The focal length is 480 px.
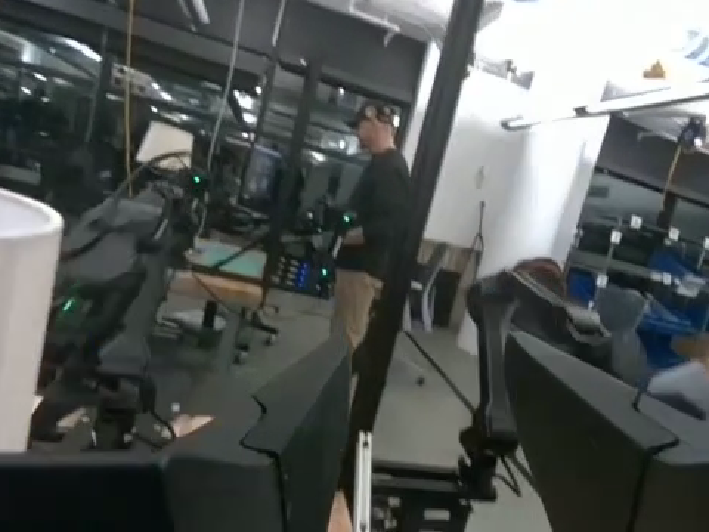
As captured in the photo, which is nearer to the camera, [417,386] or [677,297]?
[417,386]

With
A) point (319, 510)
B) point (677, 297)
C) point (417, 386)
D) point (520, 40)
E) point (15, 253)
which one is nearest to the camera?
point (319, 510)

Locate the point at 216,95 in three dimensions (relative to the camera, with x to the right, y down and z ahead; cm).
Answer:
(-120.3, -149.8, 430.4)

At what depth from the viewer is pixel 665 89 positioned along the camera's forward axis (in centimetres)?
277.9

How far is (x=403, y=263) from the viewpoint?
0.742m

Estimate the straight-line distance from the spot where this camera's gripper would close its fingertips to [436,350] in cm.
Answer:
485.9

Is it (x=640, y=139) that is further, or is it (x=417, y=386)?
(x=640, y=139)

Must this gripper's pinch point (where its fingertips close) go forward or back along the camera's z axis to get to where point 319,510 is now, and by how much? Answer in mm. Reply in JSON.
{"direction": "back", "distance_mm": 32}

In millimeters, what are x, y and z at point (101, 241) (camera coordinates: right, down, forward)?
(-266, -26, 524)

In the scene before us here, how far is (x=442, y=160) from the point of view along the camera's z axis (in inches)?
28.74

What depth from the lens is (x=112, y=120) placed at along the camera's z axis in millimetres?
4199

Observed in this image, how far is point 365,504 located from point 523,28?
167.33 inches

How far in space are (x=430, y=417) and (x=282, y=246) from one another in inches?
63.68

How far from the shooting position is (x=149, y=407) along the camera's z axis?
2.376 feet

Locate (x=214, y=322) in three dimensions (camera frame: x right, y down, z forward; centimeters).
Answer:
(-102.1, 42.1, 361.1)

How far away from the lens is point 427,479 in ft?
2.828

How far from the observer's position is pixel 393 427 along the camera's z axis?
2974mm

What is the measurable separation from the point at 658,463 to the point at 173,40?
4.816 m

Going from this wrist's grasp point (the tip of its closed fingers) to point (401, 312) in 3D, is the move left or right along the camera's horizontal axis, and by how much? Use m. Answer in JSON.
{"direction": "right", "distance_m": 0.057}

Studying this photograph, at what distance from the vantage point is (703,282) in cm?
489.7

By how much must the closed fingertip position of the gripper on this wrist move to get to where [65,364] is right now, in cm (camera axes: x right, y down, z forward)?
(-31.2, 8.0, 39.8)

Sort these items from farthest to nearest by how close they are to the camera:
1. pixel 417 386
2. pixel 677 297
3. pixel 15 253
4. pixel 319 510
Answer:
pixel 677 297, pixel 417 386, pixel 15 253, pixel 319 510

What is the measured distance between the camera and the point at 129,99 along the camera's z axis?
13.760 ft

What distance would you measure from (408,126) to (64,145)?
3.082 metres

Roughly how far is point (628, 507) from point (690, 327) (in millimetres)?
6038

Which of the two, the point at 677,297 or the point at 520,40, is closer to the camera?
the point at 520,40

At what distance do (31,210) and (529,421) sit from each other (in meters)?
0.305
